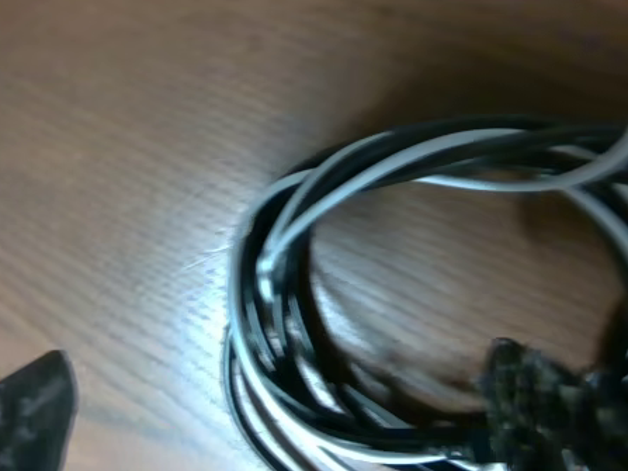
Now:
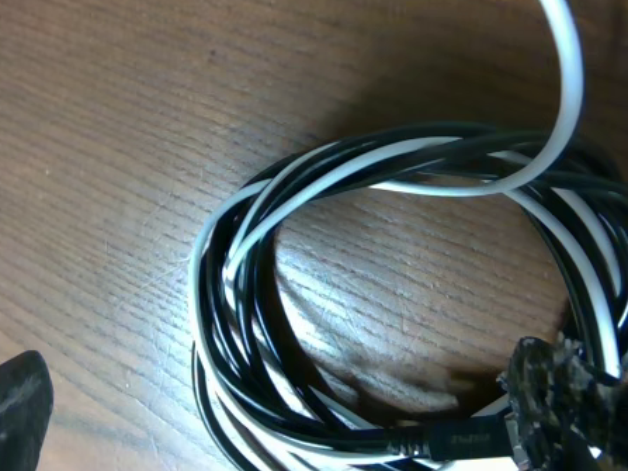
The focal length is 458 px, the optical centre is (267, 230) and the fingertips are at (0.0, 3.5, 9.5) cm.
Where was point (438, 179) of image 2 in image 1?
[490, 173]
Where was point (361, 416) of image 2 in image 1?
[395, 415]
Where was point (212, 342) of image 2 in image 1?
[249, 336]
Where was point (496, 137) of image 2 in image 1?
[558, 130]
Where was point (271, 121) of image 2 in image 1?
[313, 110]
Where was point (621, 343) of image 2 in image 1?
out of view
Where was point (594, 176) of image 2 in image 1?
out of view
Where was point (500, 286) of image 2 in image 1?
[547, 285]
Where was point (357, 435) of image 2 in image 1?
[390, 433]
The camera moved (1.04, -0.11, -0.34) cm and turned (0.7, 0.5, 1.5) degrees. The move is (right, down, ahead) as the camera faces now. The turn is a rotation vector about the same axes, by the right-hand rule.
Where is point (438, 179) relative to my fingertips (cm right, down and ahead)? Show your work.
Same point in image 1: (490, 173)
Lens distortion: small
With the camera's turn undone = (490, 173) rotated by (-0.7, -0.5, -1.5) degrees = (483, 173)
Disparity in x = 483 − 438 = 45 px
Pixels from centre = 483 − 267 = 216 px
Depth = (focal length × move right − pixels from centre × move ahead) / disparity = (458 × 1.04 − 216 × (-0.34)) / 45 = (476.32 − (-73.44)) / 45 = 549.76 / 45 = 12.2 cm
Right of the camera = (x − centre x) × depth / focal length = (438 − 267) × 12.2 / 458 = 4.6 cm
Down from the camera = (y − centre y) × depth / focal length = (179 − 230) × 12.2 / 458 = -1.4 cm
Offset = (right, down, depth) − fingertips = (4.6, -1.4, 12.2) − (0.0, 3.5, 9.5) = (4.6, -4.9, 2.7) cm
Would the fingertips close on that exact spot? no
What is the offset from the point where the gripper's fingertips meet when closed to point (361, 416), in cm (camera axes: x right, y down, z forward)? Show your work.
Same point in image 1: (395, 415)
Lens distortion: small
With the camera's turn undone = (395, 415) rotated by (-0.7, -0.5, -1.5) degrees = (396, 418)
Disparity in x = 396 − 361 = 35 px
Pixels from centre = 396 − 267 = 129 px
Depth = (focal length × move right − pixels from centre × move ahead) / disparity = (458 × 1.04 − 129 × (-0.34)) / 35 = (476.32 − (-43.86)) / 35 = 520.18 / 35 = 14.9 cm
Right of the camera = (x − centre x) × depth / focal length = (361 − 267) × 14.9 / 458 = 3.1 cm
Down from the camera = (y − centre y) × depth / focal length = (416 − 230) × 14.9 / 458 = 6.1 cm
Offset = (right, down, depth) − fingertips = (3.1, 6.1, 14.9) − (0.0, 3.5, 9.5) = (3.1, 2.6, 5.4) cm
Would the fingertips close on that exact spot? no
